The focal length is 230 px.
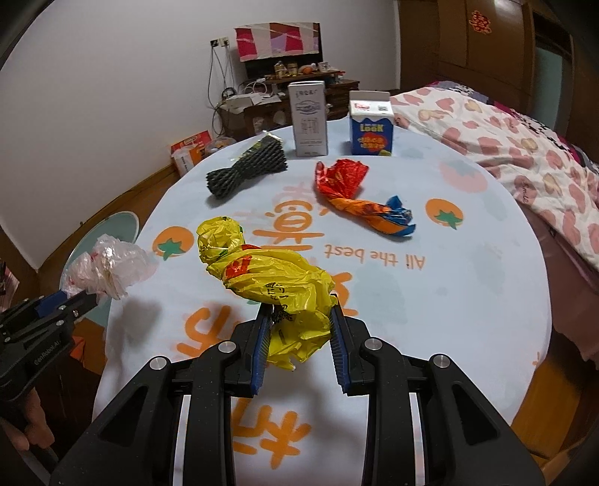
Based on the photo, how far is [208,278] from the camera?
0.225m

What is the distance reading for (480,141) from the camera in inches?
22.03

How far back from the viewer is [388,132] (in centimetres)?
33.0

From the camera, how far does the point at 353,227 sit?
0.253m

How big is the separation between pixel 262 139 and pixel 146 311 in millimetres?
344

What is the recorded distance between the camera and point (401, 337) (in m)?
0.162

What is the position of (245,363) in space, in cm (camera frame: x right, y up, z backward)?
(-1.7, -4.0, -7.1)

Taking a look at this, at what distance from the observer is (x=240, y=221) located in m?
0.282

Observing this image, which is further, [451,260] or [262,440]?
[451,260]

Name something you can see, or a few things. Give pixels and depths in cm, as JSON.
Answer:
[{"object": "yellow plastic bag", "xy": [270, 277], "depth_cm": 10.3}, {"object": "white carton", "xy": [309, 120], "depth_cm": 33.4}, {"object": "red-orange wrapper", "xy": [359, 202], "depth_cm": 25.0}]

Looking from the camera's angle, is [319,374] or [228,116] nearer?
[319,374]

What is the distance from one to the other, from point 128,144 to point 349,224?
2017mm

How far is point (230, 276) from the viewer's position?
0.113m

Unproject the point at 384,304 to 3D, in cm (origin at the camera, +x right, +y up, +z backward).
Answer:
(7.6, -5.1, -18.6)

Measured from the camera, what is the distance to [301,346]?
99 millimetres

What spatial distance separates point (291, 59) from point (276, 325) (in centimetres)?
243.8

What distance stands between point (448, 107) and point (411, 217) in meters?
1.036
